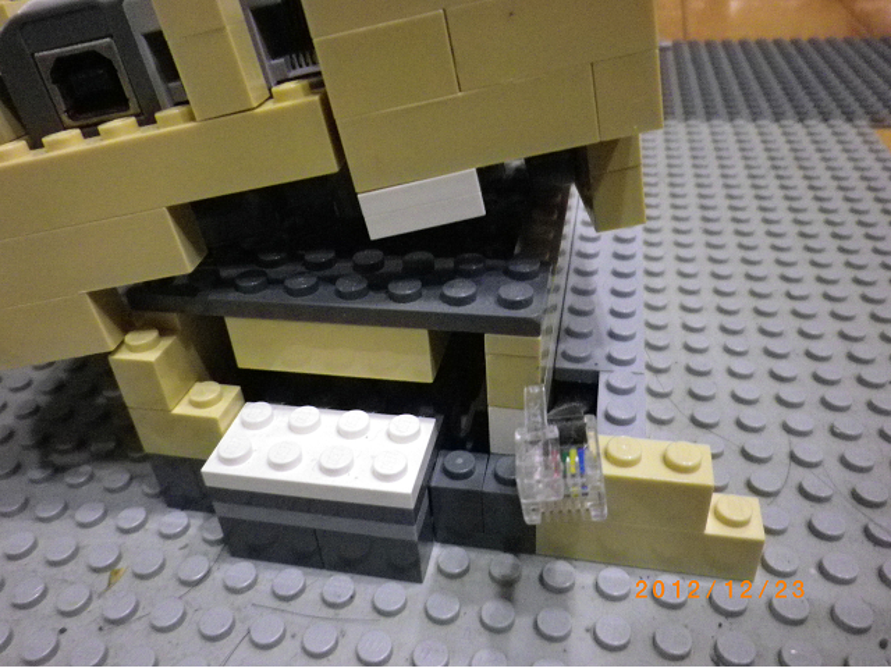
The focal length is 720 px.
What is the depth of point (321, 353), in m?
0.11
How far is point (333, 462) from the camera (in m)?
0.11
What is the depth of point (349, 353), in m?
0.11
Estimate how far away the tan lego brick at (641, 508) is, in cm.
10.6
